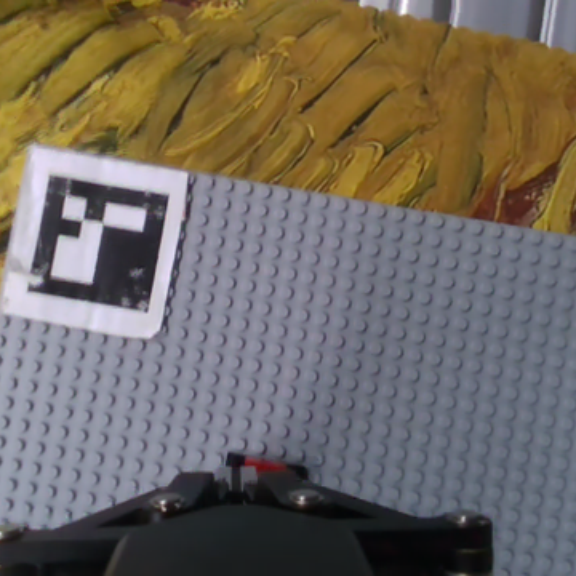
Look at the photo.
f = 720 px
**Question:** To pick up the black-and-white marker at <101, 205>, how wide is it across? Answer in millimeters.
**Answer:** 66 millimeters

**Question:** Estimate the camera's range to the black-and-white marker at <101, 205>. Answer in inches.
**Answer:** 11.7 inches

